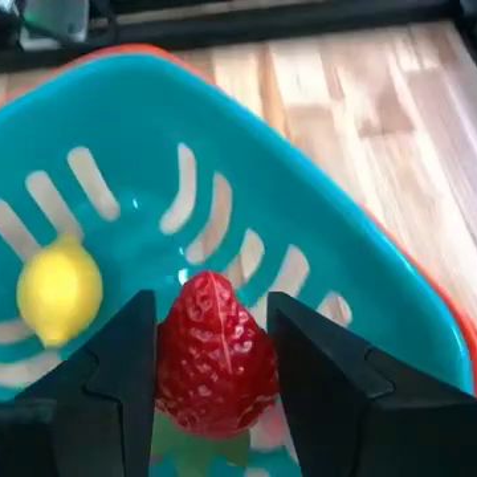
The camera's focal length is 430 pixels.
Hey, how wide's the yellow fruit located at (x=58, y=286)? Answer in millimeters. 44 mm
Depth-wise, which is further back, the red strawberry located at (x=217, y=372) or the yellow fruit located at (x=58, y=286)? the yellow fruit
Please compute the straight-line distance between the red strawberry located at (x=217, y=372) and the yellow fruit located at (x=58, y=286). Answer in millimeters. 140 mm
